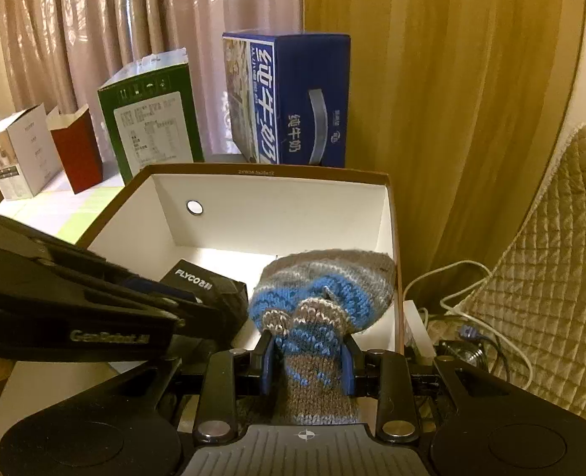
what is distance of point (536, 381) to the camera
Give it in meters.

0.36

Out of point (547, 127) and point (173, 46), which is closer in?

point (547, 127)

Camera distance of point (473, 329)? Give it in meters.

0.59

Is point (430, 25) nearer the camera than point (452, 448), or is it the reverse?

point (452, 448)

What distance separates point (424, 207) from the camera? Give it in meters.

0.59

